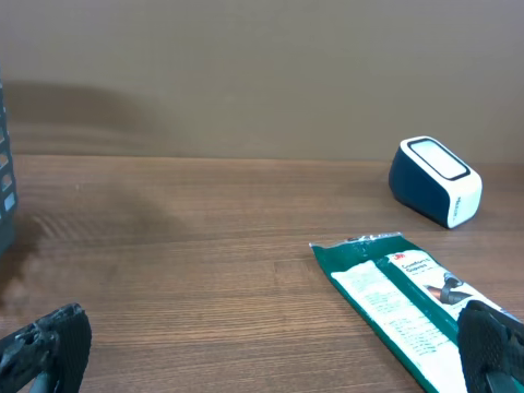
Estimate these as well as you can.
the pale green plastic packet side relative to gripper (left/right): Right.
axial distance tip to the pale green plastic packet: 7.8 in.
